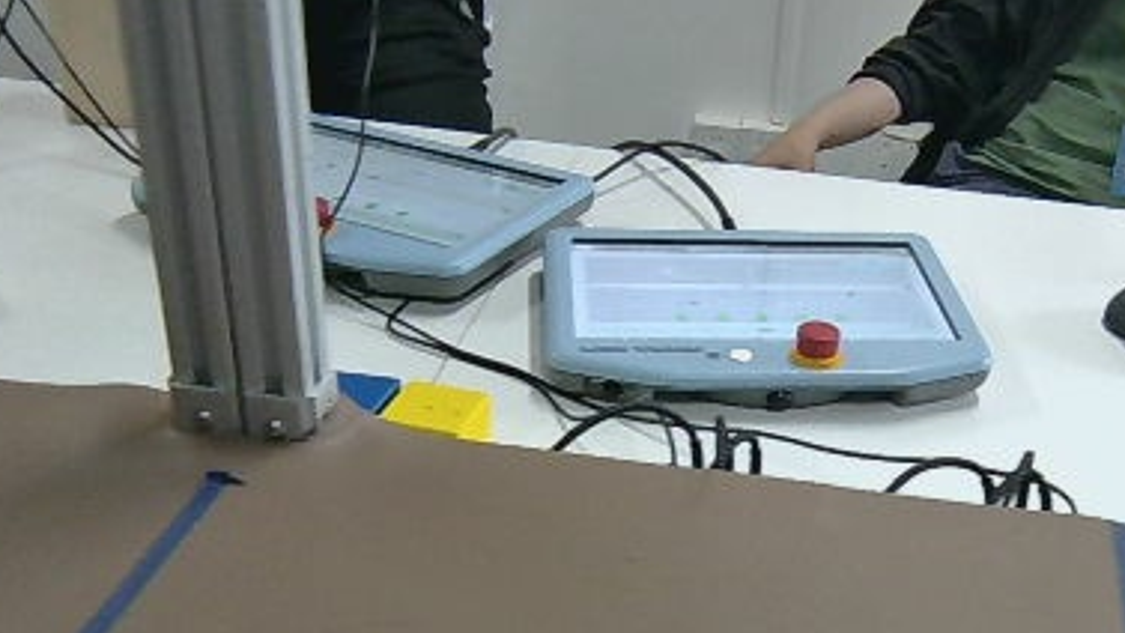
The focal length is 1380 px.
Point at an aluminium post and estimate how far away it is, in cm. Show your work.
Location: (216, 100)
Edge pixels: (138, 125), (307, 111)
Span in the image = sqrt((307 - 138)**2 + (125 - 111)**2) = 170 px
True span ~ 6.5 cm
Depth = focal length * true span / span in the image = 1380 * 6.5 / 170 = 52.8 cm
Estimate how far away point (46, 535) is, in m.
0.56
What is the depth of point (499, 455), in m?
0.64
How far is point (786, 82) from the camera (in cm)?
244.2
